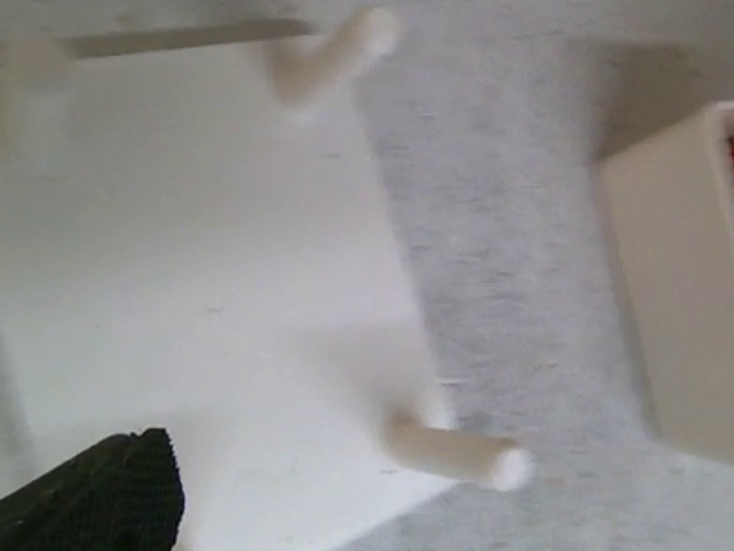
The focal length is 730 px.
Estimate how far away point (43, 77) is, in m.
0.148
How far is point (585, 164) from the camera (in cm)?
32.6
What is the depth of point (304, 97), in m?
0.228
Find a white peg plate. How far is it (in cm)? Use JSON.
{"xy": [187, 268], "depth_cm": 21.0}
